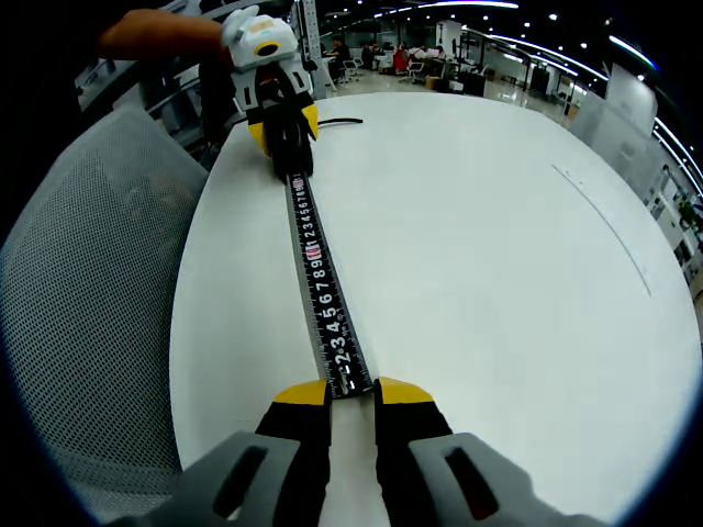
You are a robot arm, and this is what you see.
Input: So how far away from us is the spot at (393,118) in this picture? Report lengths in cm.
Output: 36.3
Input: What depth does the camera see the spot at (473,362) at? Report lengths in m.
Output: 0.127
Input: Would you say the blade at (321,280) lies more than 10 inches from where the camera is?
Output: nope
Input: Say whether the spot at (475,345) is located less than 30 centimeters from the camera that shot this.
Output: yep
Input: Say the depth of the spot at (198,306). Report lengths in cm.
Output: 16.2
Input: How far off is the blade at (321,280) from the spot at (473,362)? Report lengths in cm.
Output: 11.6
